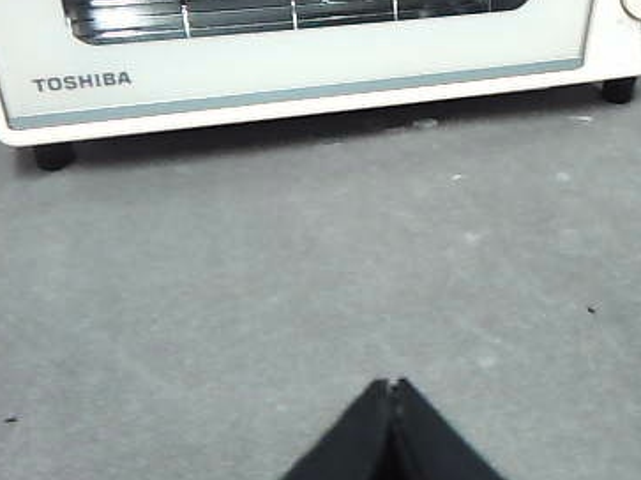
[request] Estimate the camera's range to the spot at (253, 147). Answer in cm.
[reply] Around 43.4 centimeters.
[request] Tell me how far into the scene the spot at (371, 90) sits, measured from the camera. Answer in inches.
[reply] Around 16.2 inches.
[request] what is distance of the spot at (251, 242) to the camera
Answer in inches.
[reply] Around 14.3 inches.
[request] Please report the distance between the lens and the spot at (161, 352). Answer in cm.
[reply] Around 30.8 centimeters.
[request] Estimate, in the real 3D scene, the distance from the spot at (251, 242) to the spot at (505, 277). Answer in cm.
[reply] Around 11.4 centimeters.
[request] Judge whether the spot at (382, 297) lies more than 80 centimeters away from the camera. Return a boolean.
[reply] False
